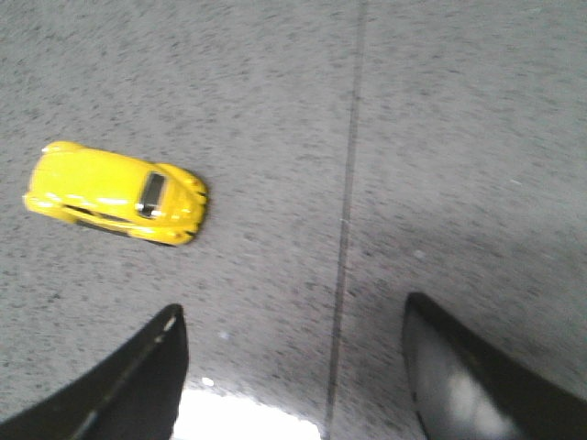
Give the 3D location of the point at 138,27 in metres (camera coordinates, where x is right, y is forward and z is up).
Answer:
(-0.113, 0.323, 0.130)

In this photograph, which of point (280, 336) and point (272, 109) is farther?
point (272, 109)

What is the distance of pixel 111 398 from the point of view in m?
0.073

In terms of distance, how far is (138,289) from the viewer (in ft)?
0.875

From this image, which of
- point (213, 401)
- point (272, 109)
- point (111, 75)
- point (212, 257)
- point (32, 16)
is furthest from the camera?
point (32, 16)

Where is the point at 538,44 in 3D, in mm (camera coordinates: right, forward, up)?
(151, 283, 103)

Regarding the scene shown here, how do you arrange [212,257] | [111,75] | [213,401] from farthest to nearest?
[111,75]
[212,257]
[213,401]

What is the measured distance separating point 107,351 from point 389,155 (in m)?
0.200

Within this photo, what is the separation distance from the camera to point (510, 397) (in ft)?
0.229

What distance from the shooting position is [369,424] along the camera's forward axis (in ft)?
0.758

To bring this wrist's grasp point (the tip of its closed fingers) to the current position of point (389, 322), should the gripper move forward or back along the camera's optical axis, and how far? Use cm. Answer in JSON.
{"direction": "forward", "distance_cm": 12.7}

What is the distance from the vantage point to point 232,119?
0.292 meters

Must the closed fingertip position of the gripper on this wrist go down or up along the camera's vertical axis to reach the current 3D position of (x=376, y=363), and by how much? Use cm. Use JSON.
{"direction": "down", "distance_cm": 4.9}

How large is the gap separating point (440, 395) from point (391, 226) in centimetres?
17.1

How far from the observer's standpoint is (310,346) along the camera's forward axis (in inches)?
9.66

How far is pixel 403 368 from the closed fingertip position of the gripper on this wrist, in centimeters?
14.1

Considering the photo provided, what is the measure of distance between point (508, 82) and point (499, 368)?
0.798ft

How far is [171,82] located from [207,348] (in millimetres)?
177

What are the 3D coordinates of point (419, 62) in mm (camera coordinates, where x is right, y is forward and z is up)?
(78, 288, 94)

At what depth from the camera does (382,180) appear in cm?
26.8

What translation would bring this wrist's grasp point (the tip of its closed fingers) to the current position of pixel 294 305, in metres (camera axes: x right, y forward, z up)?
(-0.002, 0.135, -0.022)

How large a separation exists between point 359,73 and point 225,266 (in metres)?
0.149

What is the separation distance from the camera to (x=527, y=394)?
0.071 meters

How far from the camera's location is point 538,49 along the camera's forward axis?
282 millimetres

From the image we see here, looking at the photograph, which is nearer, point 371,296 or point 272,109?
point 371,296

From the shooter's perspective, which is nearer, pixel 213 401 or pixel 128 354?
pixel 128 354

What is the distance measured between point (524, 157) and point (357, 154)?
0.313 feet
